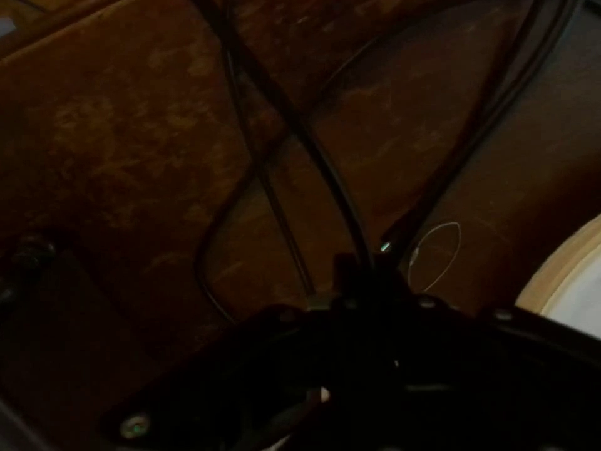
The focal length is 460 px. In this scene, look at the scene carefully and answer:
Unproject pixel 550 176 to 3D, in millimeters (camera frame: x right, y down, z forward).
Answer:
(151, -29, 284)

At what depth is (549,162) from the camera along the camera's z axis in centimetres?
27.9

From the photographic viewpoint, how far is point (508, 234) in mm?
302

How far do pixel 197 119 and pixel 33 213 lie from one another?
12.6cm

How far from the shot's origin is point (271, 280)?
0.317 m

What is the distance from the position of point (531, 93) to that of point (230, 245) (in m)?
0.199

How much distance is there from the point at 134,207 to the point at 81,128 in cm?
5.6

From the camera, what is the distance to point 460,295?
324 millimetres

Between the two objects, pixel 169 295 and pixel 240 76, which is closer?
pixel 240 76

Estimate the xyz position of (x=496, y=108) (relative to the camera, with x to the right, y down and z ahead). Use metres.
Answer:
(0.110, -0.066, 0.264)

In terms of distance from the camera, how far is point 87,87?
252mm

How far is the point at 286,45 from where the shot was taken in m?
0.245

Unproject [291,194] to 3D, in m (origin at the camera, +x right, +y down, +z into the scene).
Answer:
(-0.006, -0.019, 0.286)

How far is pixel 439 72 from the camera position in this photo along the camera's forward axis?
0.254m

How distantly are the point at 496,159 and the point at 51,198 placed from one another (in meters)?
0.273

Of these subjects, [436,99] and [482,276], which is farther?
[482,276]

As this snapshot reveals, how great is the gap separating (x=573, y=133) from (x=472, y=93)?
66 millimetres

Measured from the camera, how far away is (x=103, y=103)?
0.841 feet

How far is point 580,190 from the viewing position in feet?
0.946

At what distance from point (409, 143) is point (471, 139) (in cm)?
3.6
